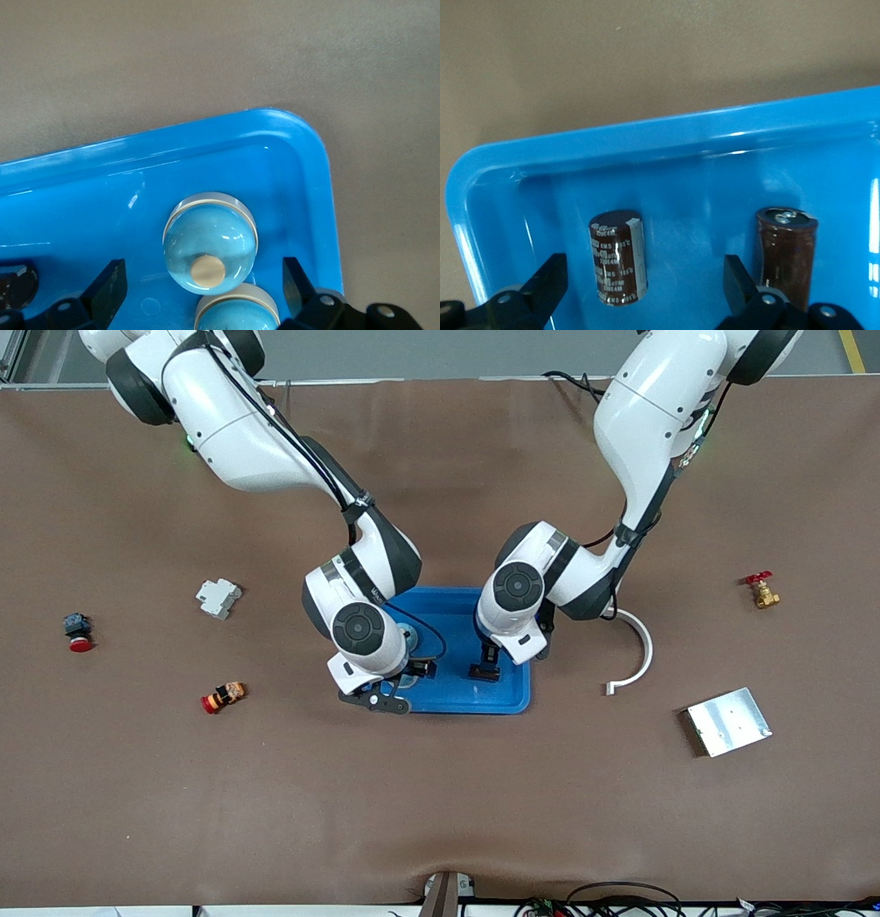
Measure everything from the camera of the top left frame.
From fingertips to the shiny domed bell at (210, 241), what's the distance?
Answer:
2.1 cm
